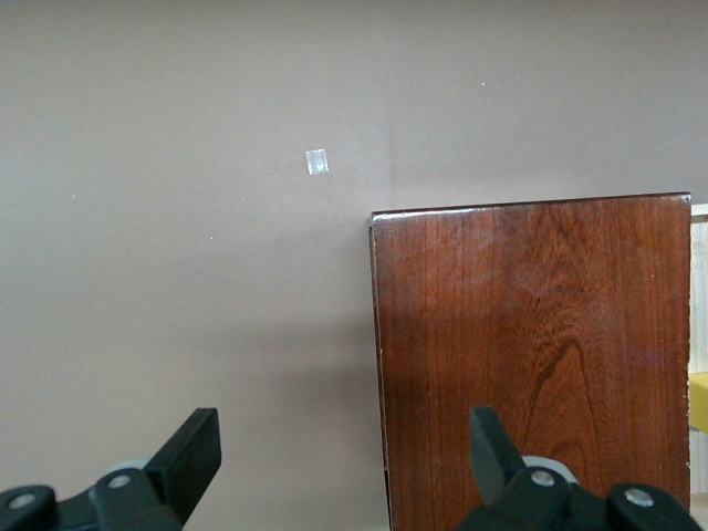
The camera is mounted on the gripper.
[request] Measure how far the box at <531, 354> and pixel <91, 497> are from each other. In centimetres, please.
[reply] roughly 32 centimetres
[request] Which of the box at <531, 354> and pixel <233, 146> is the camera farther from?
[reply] I think pixel <233, 146>.
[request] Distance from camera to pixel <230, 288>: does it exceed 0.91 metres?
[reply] no
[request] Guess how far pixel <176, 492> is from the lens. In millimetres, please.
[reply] It's 120 millimetres away.
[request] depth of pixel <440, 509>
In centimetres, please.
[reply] It's 36 centimetres away.
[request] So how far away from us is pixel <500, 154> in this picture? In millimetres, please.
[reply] I'd say 542 millimetres.
